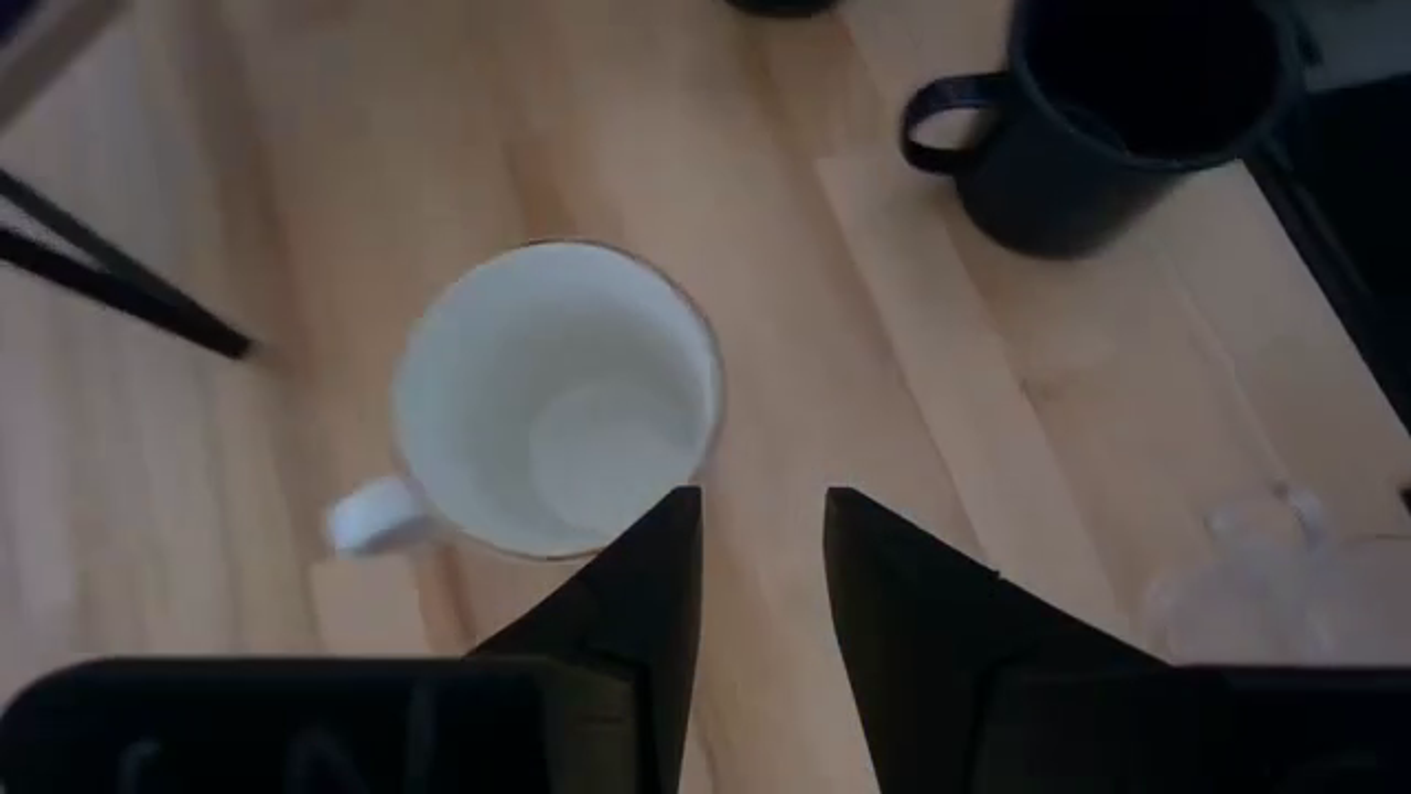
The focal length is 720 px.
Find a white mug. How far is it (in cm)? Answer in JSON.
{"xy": [580, 351], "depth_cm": 20.3}
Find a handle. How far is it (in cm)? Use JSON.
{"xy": [380, 519], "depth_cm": 20.5}
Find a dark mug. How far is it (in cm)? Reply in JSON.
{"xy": [1149, 87], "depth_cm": 31.3}
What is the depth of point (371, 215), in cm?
33.9
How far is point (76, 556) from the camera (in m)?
0.30
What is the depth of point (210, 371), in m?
0.32
